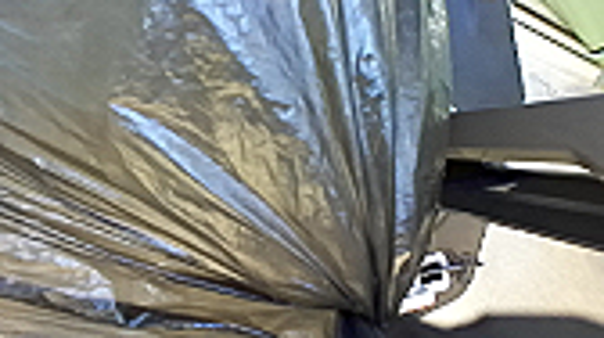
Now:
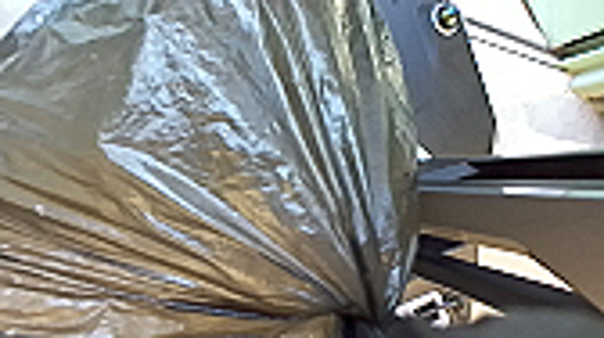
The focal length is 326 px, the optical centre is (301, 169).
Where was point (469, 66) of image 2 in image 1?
[506, 37]
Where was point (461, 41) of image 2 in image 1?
[503, 10]
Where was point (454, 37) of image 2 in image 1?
[496, 5]
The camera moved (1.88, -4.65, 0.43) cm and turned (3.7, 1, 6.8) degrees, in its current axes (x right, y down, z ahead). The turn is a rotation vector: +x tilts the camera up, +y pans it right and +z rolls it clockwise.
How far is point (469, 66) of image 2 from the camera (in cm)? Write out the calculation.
In image 1: (506, 37)
Lens distortion: small
Corrected for the turn = (506, 37) rotated by (-3.7, -1, -6.8) degrees = (478, 40)
Parallax in y = 40 - 66 = -26 px
Pixels from centre = 40 - 169 = -129 px
Depth = (focal length * move down - pixels from centre * move ahead) / parallax = (326 * (-4.65) - (-129) * 0.43) / (-26) = (-1515.9 - (-55.47)) / (-26) = -1460.43 / (-26) = 56.2 cm
